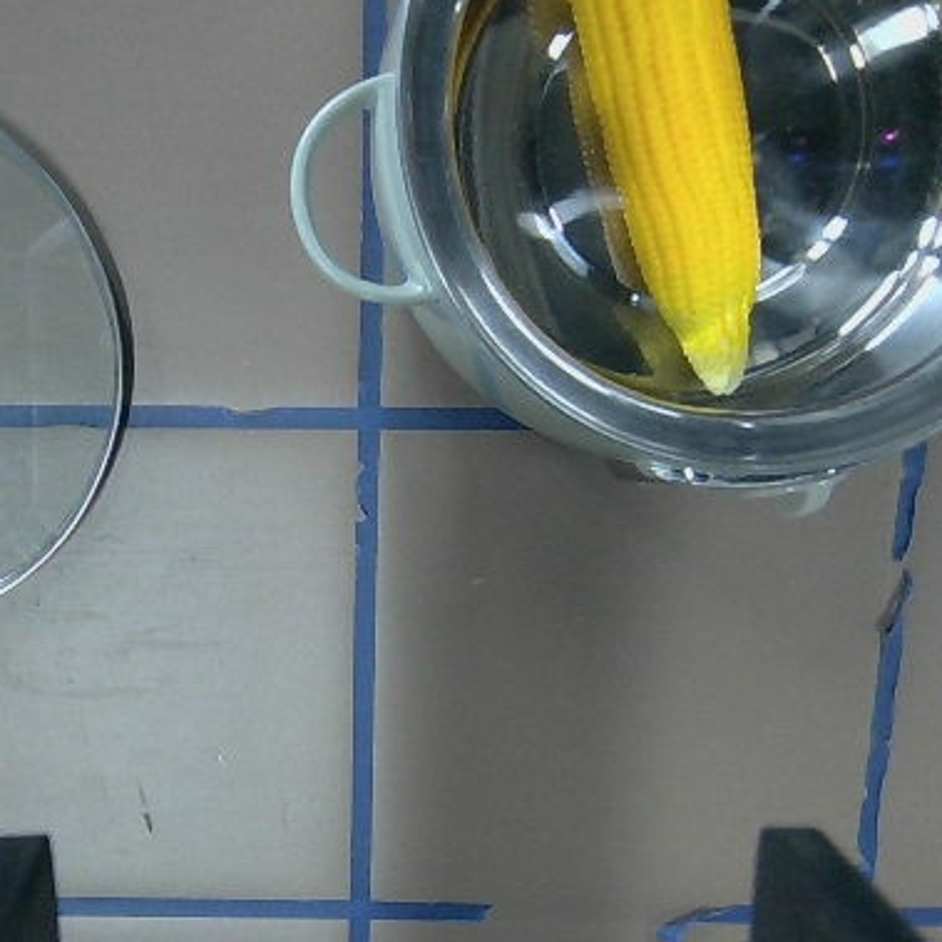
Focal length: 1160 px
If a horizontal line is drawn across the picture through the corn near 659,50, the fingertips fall below it.
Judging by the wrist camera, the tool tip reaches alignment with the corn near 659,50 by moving up.
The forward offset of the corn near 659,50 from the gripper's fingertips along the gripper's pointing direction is 0.273 meters.
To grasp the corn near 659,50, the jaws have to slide right.
